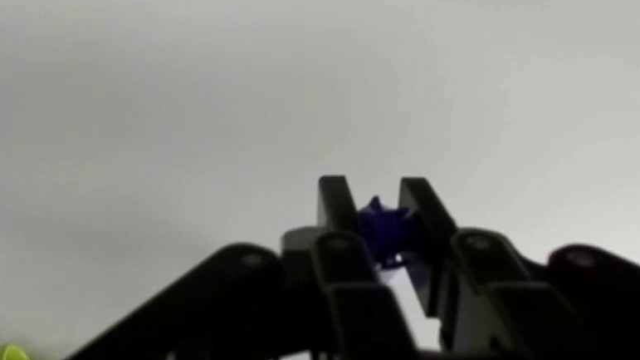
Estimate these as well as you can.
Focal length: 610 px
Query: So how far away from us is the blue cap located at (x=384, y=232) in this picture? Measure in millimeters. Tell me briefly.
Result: The blue cap located at (x=384, y=232) sits about 157 mm away.
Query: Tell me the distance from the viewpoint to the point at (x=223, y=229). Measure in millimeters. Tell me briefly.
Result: 364 mm from the camera.
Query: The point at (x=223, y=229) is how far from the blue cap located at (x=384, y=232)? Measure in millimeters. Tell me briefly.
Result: Straight line: 220 mm.
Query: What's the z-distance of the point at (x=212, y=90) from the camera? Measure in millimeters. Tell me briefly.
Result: Somewhere near 351 mm.
